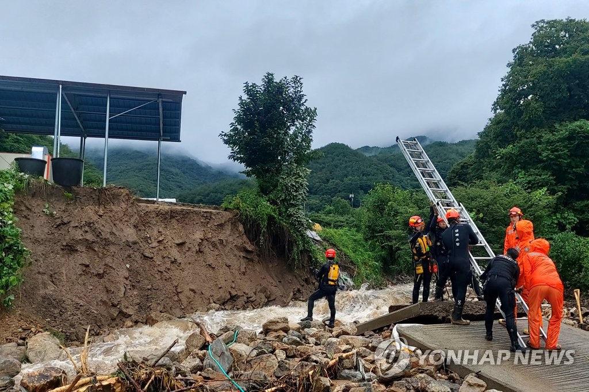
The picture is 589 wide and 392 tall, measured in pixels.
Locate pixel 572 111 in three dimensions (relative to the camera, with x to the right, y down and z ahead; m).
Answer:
(14.66, -4.45, 21.62)

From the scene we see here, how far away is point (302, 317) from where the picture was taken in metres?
11.3

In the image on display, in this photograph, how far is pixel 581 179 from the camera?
19.8m

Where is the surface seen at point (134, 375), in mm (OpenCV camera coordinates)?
(-1833, 2050, 4684)

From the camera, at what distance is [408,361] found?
5883 mm

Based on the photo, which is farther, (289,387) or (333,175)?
(333,175)

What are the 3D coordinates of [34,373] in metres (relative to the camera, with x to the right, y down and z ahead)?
(-3.01, 2.06, 4.75)

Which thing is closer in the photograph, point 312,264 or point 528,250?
point 528,250

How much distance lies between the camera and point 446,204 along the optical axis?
9.34m

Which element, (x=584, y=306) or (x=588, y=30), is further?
(x=588, y=30)

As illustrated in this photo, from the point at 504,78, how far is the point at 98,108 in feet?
71.0

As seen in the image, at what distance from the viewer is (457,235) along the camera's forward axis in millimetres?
7359

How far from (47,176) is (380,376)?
10.5 meters

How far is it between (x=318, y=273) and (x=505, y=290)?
4.43m

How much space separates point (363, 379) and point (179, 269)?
24.5 feet

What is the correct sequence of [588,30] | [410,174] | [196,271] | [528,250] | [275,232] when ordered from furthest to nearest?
[410,174]
[588,30]
[275,232]
[196,271]
[528,250]

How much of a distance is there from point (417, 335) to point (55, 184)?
9.09 meters

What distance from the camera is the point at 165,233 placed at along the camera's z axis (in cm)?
1197

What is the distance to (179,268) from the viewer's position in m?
11.7

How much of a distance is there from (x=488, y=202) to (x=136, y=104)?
43.9 feet

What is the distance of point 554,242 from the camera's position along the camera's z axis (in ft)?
43.2

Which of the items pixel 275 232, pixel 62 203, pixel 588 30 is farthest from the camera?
pixel 588 30

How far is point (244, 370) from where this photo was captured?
19.6 ft
